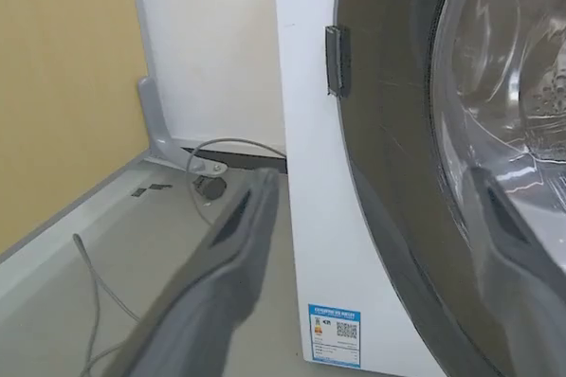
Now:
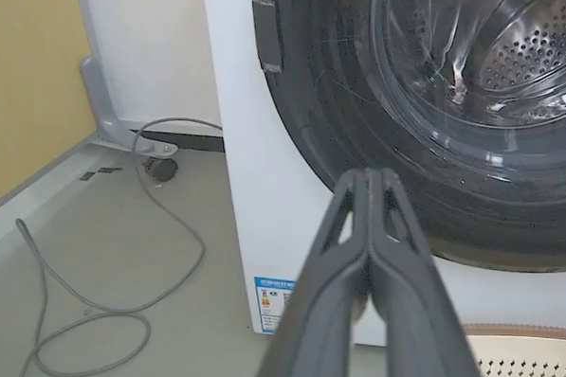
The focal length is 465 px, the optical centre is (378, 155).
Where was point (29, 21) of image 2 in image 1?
[91, 44]
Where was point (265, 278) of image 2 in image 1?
[320, 305]
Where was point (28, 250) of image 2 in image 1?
[83, 265]
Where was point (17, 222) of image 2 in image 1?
[74, 236]
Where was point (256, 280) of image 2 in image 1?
[310, 308]
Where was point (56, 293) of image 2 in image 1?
[109, 308]
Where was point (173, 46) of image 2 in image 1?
[224, 68]
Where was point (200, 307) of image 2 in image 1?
[248, 327]
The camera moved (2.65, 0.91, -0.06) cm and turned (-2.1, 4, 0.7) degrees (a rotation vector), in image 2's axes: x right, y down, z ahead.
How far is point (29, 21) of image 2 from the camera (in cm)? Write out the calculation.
Same point in image 1: (91, 44)
Lens distortion: too large to triangulate
Estimated depth ≈ 86.5 cm
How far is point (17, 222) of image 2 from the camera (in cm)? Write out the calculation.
Same point in image 1: (74, 236)
Lens distortion: too large to triangulate
Estimated depth ≈ 86.9 cm
